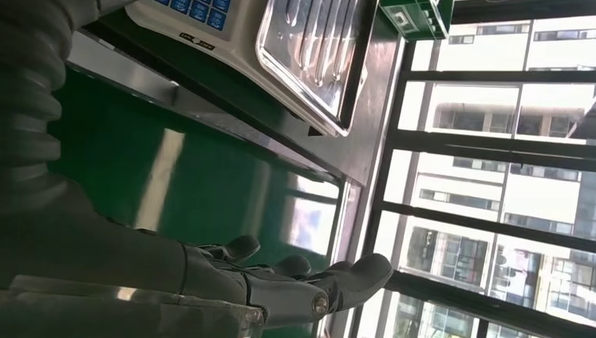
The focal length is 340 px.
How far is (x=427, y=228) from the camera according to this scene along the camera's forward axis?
3.077 meters

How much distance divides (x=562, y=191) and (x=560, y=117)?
1.993 ft

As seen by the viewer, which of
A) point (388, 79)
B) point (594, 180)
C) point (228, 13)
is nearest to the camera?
point (228, 13)

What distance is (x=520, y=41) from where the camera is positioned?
119.94 inches

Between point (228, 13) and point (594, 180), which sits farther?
point (594, 180)

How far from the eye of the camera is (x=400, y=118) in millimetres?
3465

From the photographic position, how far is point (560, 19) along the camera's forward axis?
293.3 cm

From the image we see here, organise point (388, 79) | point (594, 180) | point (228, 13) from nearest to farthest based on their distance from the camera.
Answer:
point (228, 13)
point (388, 79)
point (594, 180)

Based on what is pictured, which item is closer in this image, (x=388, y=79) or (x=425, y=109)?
(x=388, y=79)

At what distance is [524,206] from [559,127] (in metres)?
0.694

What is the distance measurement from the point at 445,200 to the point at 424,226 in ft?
0.958

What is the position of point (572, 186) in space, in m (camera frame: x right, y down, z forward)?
(2.105, 0.135, 2.618)

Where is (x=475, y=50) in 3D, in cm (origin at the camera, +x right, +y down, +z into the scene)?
(166.3, -110.9, 323.7)

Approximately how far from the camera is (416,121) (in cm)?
337.6

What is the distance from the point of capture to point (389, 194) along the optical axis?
3320 millimetres

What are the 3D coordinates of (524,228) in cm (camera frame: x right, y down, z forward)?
(180.1, 47.6, 270.9)

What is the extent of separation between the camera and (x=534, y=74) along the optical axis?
2.910 meters

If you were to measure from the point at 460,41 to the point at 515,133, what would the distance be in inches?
41.45

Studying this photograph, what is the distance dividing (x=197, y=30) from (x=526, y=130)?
326.7 centimetres

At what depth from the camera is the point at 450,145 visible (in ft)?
10.226

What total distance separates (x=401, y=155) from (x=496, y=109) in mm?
899

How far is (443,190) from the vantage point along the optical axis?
3.092 meters
